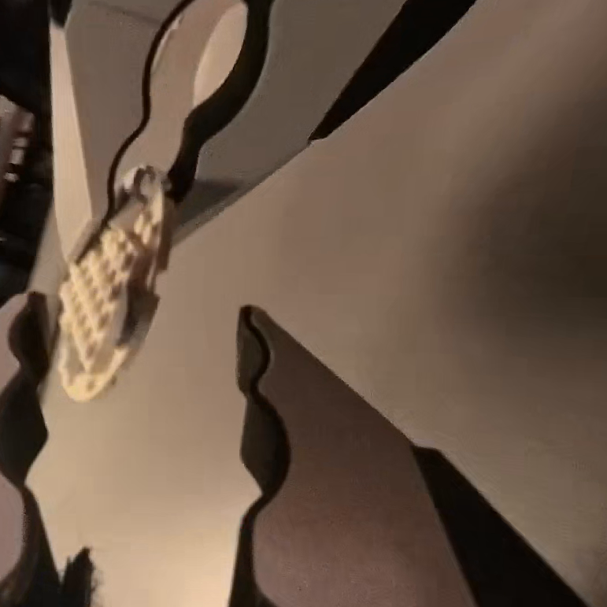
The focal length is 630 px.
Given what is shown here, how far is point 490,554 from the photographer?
0.269 ft

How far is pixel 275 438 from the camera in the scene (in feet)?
0.316

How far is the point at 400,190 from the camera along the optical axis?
0.672 feet

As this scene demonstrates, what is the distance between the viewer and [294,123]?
15.5 centimetres

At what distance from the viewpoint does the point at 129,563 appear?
0.841 feet

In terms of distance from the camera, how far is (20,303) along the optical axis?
11.6 cm

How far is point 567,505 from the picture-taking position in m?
0.132
